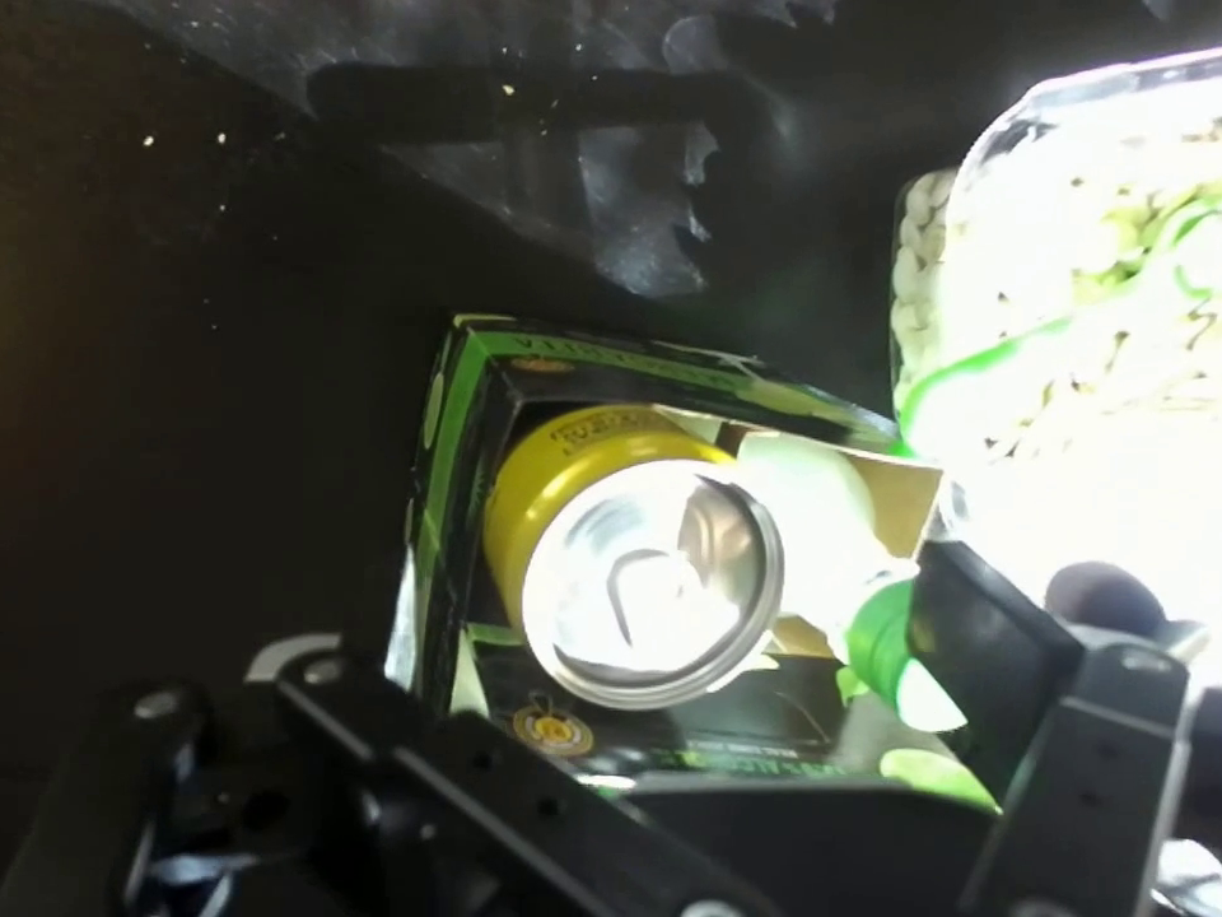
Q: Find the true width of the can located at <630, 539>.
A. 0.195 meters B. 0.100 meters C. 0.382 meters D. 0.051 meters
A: D
